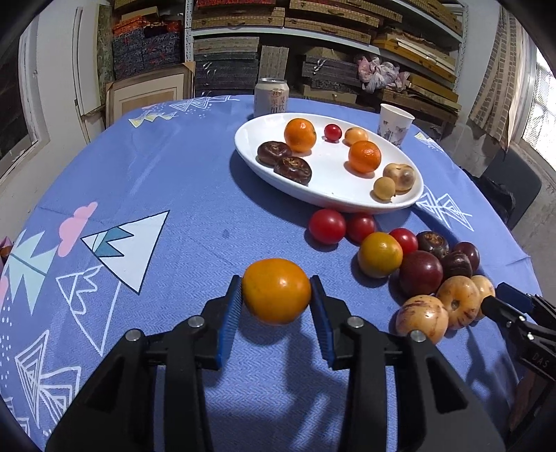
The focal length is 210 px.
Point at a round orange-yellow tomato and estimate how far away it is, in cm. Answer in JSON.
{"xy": [275, 286], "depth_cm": 10.0}
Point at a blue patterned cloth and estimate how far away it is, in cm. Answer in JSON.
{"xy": [143, 231], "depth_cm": 17.9}
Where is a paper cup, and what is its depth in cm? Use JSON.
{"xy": [394, 123], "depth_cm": 31.6}
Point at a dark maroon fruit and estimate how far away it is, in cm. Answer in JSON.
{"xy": [431, 242], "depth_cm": 17.3}
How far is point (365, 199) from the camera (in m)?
0.22
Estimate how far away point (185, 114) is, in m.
0.40
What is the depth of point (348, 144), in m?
0.33
